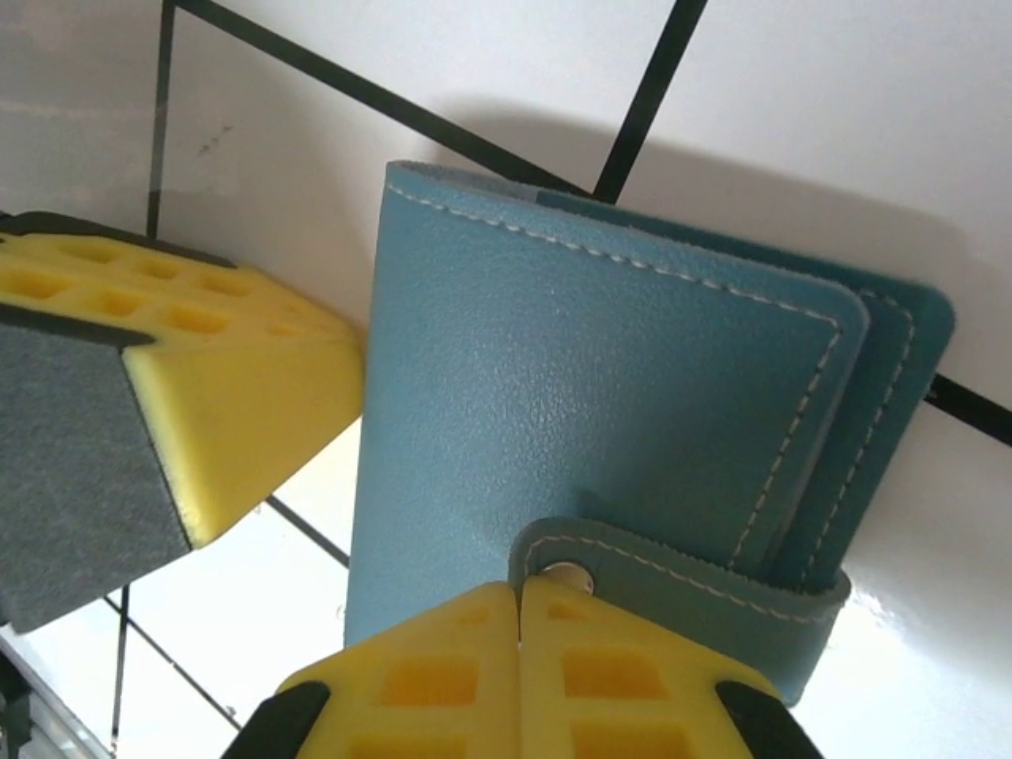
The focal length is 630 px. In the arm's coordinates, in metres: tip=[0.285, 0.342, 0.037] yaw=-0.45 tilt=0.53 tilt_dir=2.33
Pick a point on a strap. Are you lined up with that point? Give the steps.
Strap: at (694, 593)
Spot straight below the gripper: (584, 538)
Gap right in the picture ≈ 0.024 m
Gap up in the picture ≈ 0.006 m, after correcting for the viewing angle (in raw pixels, the point is below the landing spot)
Picture right, in the arm's axes = (cos(yaw), sin(yaw)) = (cos(-0.45), sin(-0.45)) = (0.900, -0.435)
Picture up, in the arm's axes = (-sin(yaw), cos(yaw)) = (0.435, 0.900)
Move = gap right × picture right + gap up × picture up = 0.024 × (0.900, -0.435) + 0.006 × (0.435, 0.900) = (0.024, -0.005) m
Target = tip + move = (0.285, 0.342) + (0.024, -0.005) = (0.309, 0.337) m
Distance to move = √(0.024² + (-0.005)²) = 0.025 m
Lined up (within 0.02 m)? 0.025 ≥ 0.02, so no
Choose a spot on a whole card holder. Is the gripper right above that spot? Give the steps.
Whole card holder: at (601, 380)
Spot straight below the gripper: (584, 538)
Gap right in the picture ≈ 0.009 m
Gap up in the picture ≈ 0.035 m
Picture right, in the arm's axes = (cos(yaw), sin(yaw)) = (cos(-0.45), sin(-0.45)) = (0.900, -0.435)
Picture up, in the arm's axes = (-sin(yaw), cos(yaw)) = (0.435, 0.900)
Move = gap right × picture right + gap up × picture up = 0.009 × (0.900, -0.435) + 0.035 × (0.435, 0.900) = (0.023, 0.028) m
Target = tip + move = (0.285, 0.342) + (0.023, 0.028) = (0.308, 0.370) m
Distance to move = √(0.023² + 0.028²) = 0.036 m
Lined up (within 0.02 m)? 0.036 ≥ 0.02, so no
